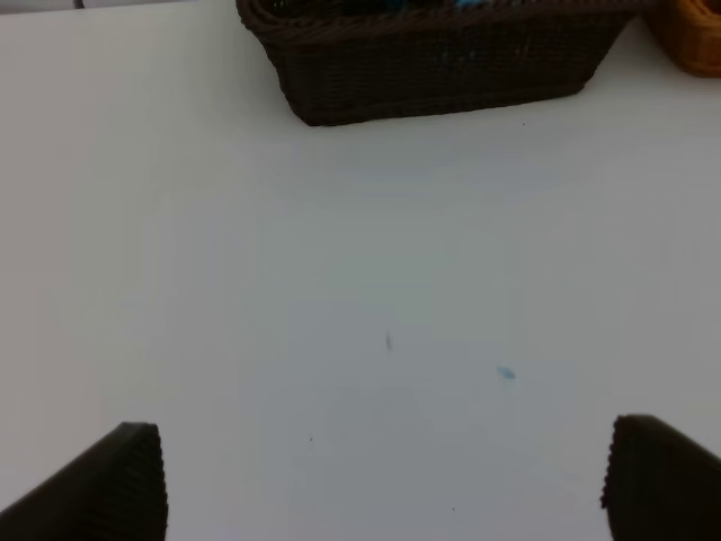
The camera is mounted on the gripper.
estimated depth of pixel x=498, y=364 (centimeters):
41
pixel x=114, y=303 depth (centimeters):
44
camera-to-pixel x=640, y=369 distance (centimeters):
41
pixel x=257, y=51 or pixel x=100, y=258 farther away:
pixel x=257, y=51
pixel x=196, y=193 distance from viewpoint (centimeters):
50
